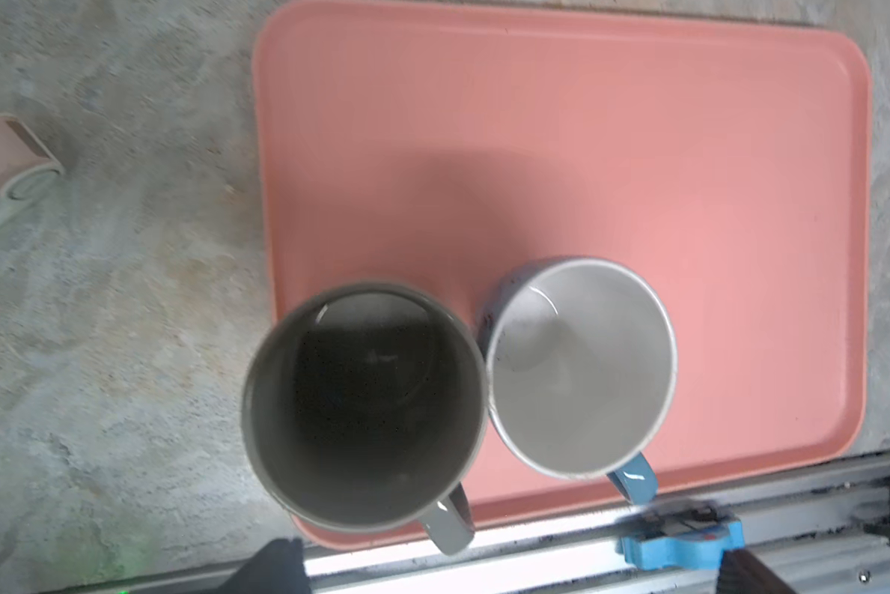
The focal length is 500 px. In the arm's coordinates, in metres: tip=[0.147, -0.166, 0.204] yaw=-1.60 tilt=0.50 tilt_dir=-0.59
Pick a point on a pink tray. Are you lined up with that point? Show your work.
Pink tray: pixel (593, 124)
Going straight down, the gripper lands at: (422, 345)
Error right in the picture ≈ 0.103 m
Error up in the picture ≈ 0.117 m
Picture right, in the arm's axes = (cos(yaw), sin(yaw)) = (cos(-1.60), sin(-1.60)) = (-0.029, -1.000)
Picture up, in the arm's axes = (-sin(yaw), cos(yaw)) = (1.000, -0.029)
Move = error right * picture right + error up * picture up = 0.103 * (-0.029, -1.000) + 0.117 * (1.000, -0.029) = (0.114, -0.106) m
New position = tip + move = (0.147, -0.166) + (0.114, -0.106) = (0.261, -0.272) m
Length of the move = sqrt(0.114^2 + (-0.106)^2) = 0.156 m
Lined up (within 0.02 m)? 0.156 >= 0.02, so no
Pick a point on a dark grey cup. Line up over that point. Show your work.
Dark grey cup: pixel (361, 405)
Going straight down, the gripper lands at: (422, 345)
Error right in the picture ≈ -0.033 m
Error up in the picture ≈ -0.029 m
Picture right, in the arm's axes = (cos(yaw), sin(yaw)) = (cos(-1.60), sin(-1.60)) = (-0.029, -1.000)
Picture up, in the arm's axes = (-sin(yaw), cos(yaw)) = (1.000, -0.029)
Move = error right * picture right + error up * picture up = -0.033 * (-0.029, -1.000) + (-0.029) * (1.000, -0.029) = (-0.028, 0.034) m
New position = tip + move = (0.147, -0.166) + (-0.028, 0.034) = (0.119, -0.132) m
Length of the move = sqrt((-0.028)^2 + 0.034^2) = 0.044 m
Lined up before moving (within 0.02 m)? 0.044 >= 0.02, so no
